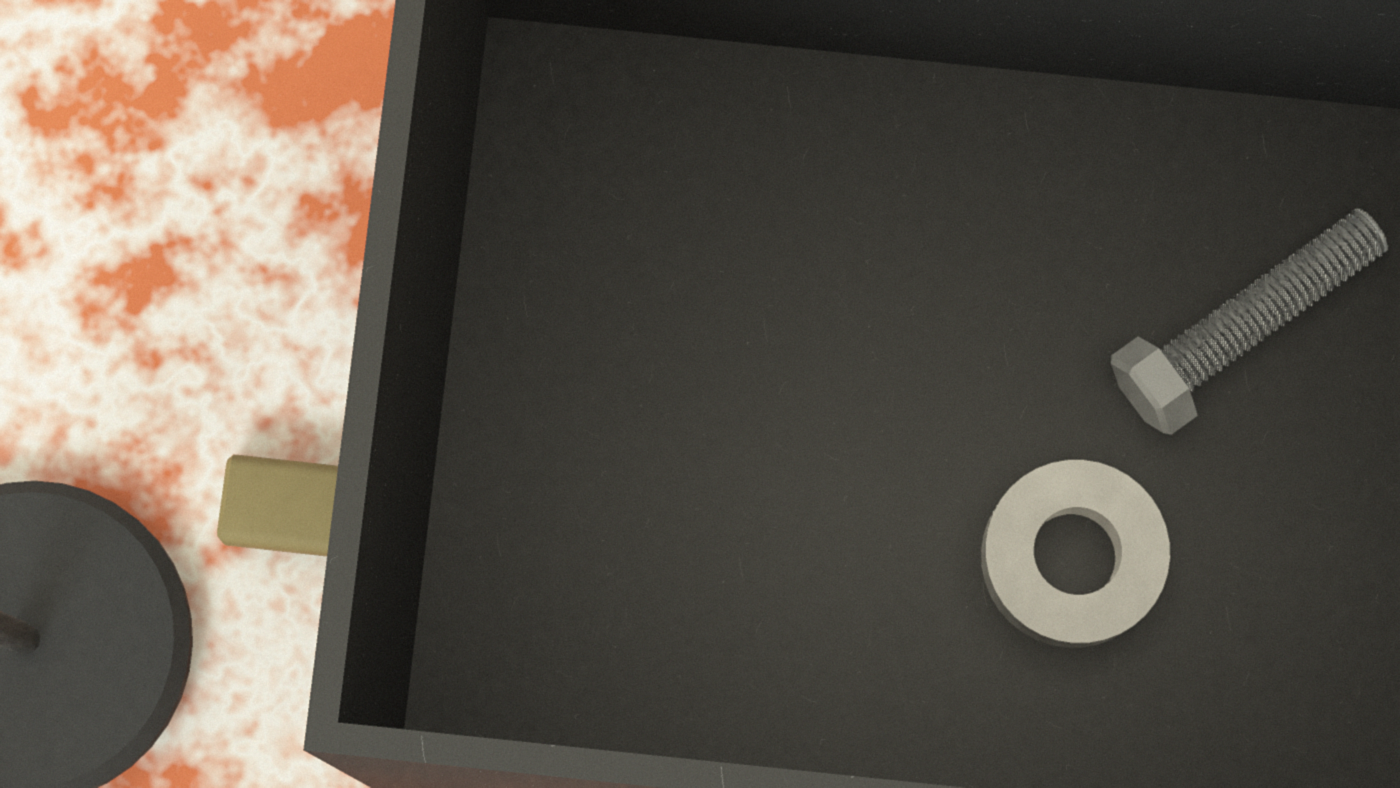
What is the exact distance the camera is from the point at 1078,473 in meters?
1.194

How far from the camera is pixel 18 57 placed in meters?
1.241

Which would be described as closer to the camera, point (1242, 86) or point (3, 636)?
point (3, 636)

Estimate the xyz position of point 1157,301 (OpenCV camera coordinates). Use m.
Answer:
(0.170, -0.034, 1.224)

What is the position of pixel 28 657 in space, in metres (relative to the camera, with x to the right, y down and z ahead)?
(-0.241, 0.095, 1.185)

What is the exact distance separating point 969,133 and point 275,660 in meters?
0.323

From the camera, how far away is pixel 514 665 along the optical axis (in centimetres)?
120.0

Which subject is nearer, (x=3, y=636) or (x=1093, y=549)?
(x=3, y=636)

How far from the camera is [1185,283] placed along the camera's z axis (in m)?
1.226

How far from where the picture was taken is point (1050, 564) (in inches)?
47.54

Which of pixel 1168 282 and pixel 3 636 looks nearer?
pixel 3 636

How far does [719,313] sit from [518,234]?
80mm

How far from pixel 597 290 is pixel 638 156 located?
0.053 m

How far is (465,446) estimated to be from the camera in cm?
121.4

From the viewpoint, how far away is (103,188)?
1233 millimetres

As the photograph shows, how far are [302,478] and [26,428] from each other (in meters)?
0.108

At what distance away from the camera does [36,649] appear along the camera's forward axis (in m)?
1.186
